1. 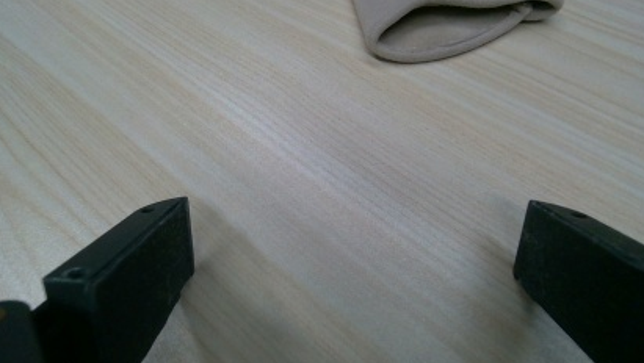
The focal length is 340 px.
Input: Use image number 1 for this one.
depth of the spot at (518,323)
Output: 90 millimeters
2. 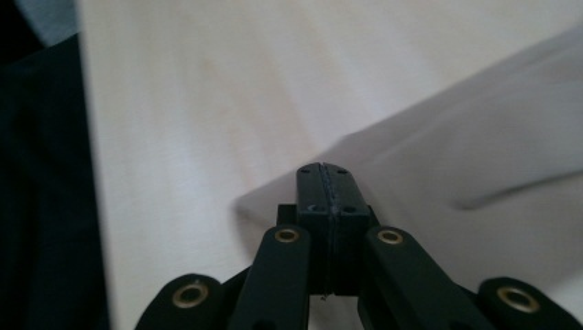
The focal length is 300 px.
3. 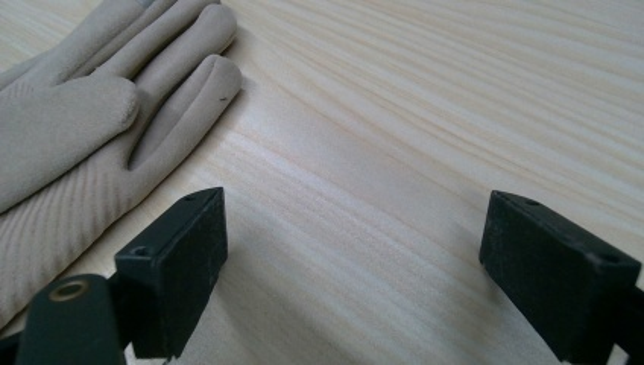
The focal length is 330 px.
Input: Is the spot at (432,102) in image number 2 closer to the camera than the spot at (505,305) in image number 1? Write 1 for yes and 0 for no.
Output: 0
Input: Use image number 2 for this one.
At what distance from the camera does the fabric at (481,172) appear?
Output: 127 millimeters
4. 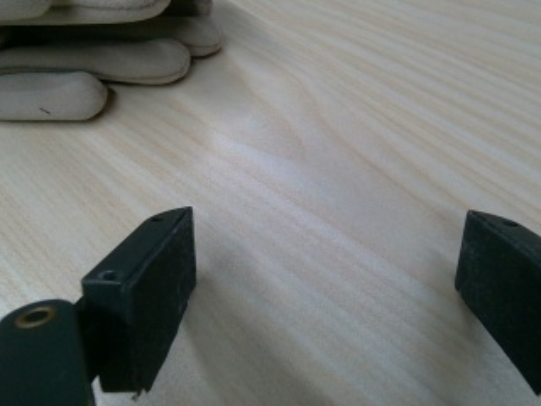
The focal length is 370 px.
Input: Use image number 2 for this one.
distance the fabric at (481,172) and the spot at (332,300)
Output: 86 millimeters
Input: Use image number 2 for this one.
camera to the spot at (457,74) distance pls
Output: 147 millimeters
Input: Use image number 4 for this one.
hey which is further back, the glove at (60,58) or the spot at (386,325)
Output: The glove at (60,58)
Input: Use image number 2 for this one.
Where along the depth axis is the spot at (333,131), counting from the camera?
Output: 142 millimeters
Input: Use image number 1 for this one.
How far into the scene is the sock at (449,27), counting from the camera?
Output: 142 millimeters
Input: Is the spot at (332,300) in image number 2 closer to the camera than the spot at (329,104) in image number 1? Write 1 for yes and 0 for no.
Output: 1
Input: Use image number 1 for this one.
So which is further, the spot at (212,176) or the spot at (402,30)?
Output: The spot at (402,30)
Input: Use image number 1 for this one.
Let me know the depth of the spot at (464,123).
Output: 121 millimeters
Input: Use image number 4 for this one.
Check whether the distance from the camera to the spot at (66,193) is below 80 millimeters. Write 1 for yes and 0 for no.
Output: 0
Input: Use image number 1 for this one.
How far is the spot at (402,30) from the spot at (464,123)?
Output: 49 millimeters
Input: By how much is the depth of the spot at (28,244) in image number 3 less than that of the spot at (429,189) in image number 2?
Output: 26 millimeters
